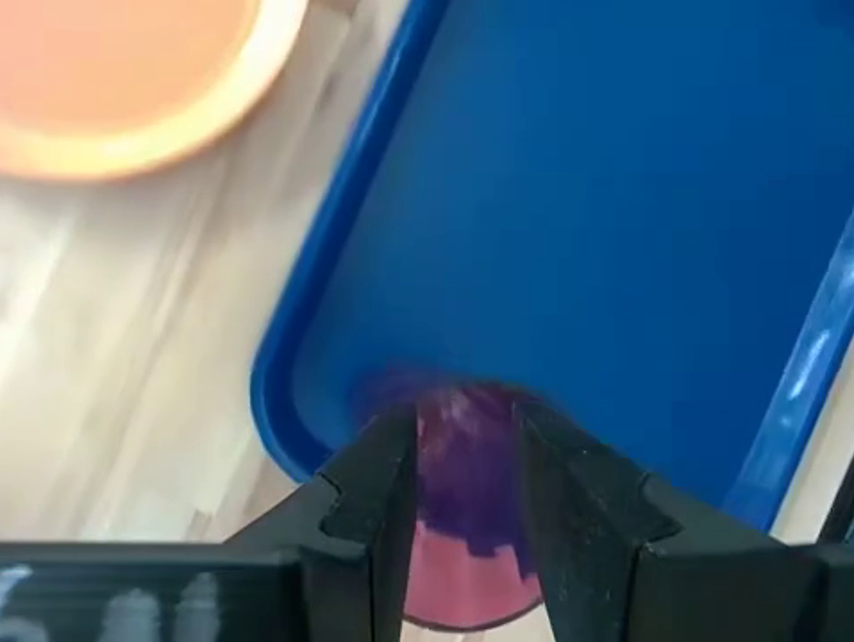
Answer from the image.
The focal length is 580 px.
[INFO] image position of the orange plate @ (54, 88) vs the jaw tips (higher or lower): Higher.
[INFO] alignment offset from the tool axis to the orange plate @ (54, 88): 207mm to the left / 71mm up.
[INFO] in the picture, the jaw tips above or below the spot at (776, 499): Above.
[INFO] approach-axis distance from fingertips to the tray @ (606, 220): 281mm.
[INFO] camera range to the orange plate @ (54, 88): 308mm.
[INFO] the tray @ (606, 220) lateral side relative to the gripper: Right.
